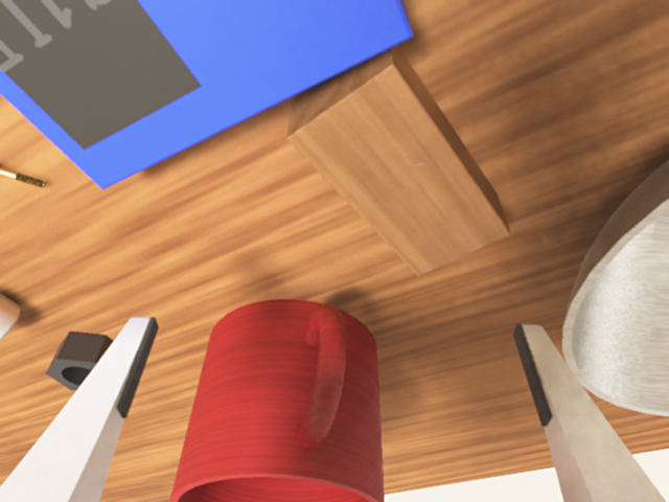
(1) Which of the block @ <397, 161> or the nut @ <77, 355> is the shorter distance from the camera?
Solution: Of the block @ <397, 161> and the nut @ <77, 355>, nearest the camera position is the block.
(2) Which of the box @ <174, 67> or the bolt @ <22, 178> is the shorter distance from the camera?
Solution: Of the box @ <174, 67> and the bolt @ <22, 178>, nearest the camera position is the box.
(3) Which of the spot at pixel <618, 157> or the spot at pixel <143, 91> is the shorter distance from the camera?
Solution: Of the spot at pixel <618, 157> and the spot at pixel <143, 91>, nearest the camera position is the spot at pixel <143, 91>.
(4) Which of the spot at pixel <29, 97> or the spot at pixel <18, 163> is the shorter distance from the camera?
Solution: Of the spot at pixel <29, 97> and the spot at pixel <18, 163>, nearest the camera position is the spot at pixel <29, 97>.
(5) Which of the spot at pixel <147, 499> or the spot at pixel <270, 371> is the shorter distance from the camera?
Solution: Of the spot at pixel <147, 499> and the spot at pixel <270, 371>, nearest the camera position is the spot at pixel <270, 371>.
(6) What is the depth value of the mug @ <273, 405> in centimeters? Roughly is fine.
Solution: From the lens, the mug @ <273, 405> is about 19cm away.
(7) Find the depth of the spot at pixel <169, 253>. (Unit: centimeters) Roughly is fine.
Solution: The estimated depth of the spot at pixel <169, 253> from the camera is 21cm.
